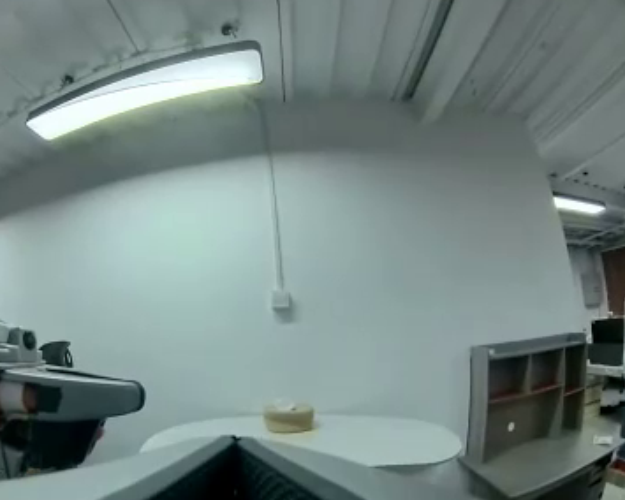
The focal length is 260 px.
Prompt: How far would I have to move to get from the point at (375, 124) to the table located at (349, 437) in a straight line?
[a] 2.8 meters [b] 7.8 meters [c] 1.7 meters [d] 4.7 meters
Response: c

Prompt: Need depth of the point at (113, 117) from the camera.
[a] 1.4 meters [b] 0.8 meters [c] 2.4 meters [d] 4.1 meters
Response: a

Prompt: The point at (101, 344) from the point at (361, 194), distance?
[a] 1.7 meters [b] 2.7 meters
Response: a

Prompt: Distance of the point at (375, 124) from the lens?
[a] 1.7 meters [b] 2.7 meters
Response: a

